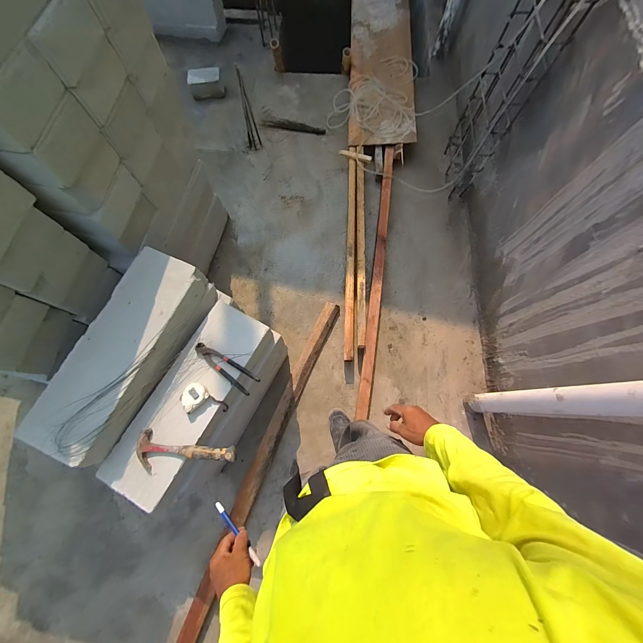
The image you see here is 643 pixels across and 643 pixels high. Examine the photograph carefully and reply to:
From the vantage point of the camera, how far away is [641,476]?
68.0 cm

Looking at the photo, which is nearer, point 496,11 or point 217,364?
point 217,364

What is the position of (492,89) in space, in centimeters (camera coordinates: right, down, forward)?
(79.1, -107.0, 133.1)

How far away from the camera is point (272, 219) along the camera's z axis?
1.67m

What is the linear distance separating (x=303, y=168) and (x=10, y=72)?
1368 millimetres

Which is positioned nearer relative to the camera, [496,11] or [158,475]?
[158,475]

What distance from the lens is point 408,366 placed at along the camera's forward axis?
4.568ft

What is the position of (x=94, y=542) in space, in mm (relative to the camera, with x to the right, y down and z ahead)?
(-973, 947, 1234)

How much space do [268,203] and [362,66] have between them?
1238mm

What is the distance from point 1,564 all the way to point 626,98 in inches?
113.73

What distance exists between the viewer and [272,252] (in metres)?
1.60

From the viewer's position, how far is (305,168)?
176.3 cm

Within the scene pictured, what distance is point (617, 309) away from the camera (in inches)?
29.47

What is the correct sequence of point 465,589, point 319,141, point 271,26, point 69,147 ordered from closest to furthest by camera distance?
1. point 465,589
2. point 69,147
3. point 319,141
4. point 271,26

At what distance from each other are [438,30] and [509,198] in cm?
168.9

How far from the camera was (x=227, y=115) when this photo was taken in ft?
6.68

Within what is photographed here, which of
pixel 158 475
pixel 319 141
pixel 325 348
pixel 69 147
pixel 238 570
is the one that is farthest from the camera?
pixel 319 141

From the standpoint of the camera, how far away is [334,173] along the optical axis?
1.74 meters

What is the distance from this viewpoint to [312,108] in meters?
1.92

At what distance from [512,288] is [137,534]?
6.208ft

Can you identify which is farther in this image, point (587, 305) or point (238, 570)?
point (587, 305)

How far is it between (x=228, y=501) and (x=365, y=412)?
707 millimetres

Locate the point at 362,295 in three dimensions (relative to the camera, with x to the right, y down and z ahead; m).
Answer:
(0.198, -0.126, 1.399)
